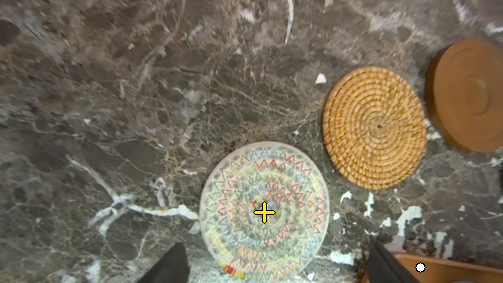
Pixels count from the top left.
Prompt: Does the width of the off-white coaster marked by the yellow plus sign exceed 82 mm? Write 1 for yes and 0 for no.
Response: 1

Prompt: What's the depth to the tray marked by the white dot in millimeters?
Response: about 208 mm

